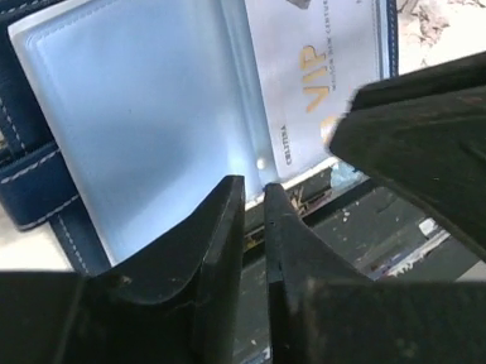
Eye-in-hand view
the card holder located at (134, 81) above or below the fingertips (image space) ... above
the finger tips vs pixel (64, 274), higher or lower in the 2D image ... higher
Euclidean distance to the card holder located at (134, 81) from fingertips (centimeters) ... 4.8
